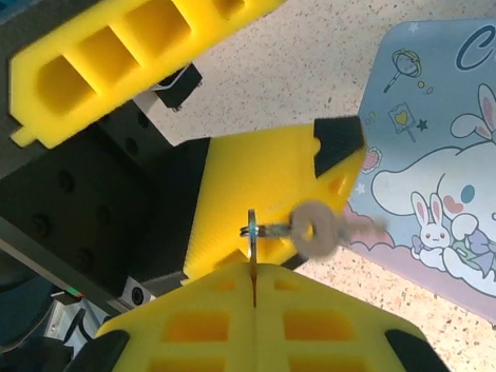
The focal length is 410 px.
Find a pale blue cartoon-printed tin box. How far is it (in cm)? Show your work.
Pixel: (474, 106)
Edges: (465, 21), (465, 306)
Size in pixels = 306 - 21 = 285 px
Actual size: about 13.0 cm
Depth = focal length * actual size / size in pixels = 410 * 13.0 / 285 = 18.7 cm
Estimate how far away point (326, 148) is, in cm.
12.0
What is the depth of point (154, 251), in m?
0.129
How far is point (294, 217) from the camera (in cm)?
11.2
